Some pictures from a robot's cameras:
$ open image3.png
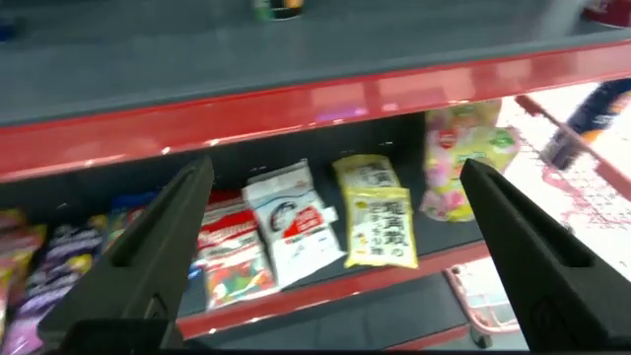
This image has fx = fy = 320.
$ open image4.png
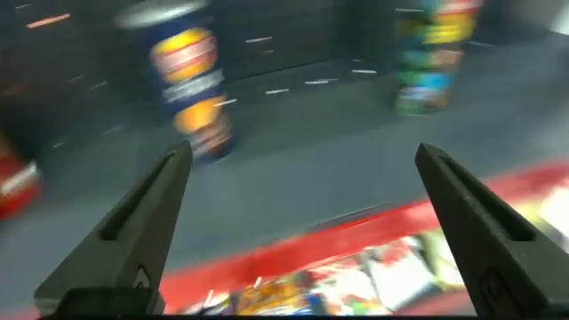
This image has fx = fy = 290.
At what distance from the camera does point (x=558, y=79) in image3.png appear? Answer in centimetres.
33.6 cm.

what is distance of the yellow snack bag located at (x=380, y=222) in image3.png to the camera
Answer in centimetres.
64.7 cm.

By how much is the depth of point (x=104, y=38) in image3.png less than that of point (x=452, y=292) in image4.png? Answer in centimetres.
28.8 cm.

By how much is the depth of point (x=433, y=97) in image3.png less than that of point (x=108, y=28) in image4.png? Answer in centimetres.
9.6 cm.

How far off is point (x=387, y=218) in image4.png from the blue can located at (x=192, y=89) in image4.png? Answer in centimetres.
26.7 cm.

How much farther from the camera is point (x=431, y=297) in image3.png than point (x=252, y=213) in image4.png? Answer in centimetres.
62.2 cm.

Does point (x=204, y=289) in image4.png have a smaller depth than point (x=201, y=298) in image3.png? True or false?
True.

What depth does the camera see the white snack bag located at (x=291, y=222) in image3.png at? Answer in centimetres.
62.2 cm.

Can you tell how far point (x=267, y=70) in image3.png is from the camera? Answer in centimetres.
29.1 cm.

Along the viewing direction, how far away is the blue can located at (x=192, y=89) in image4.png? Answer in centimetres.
33.9 cm.

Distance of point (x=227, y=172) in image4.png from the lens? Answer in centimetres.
39.9 cm.

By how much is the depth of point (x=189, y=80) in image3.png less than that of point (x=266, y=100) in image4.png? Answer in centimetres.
24.1 cm.

